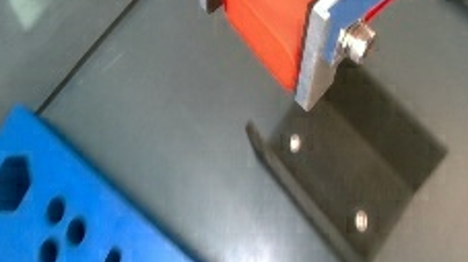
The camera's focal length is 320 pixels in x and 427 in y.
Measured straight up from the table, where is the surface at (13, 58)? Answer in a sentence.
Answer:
It's 0.041 m up.
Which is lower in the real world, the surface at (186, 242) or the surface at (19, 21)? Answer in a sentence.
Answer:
It's the surface at (186, 242).
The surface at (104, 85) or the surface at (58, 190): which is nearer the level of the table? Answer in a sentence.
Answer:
The surface at (104, 85) is lower.
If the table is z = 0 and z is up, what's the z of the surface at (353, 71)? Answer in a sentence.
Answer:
It's 0.033 m up.
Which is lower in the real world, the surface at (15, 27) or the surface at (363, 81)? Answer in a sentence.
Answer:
It's the surface at (363, 81).
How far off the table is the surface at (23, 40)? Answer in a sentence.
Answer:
Its height is 0.044 m.
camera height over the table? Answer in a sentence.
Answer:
The camera is at 0.306 m.
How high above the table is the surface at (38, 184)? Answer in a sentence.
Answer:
Its height is 0.050 m.
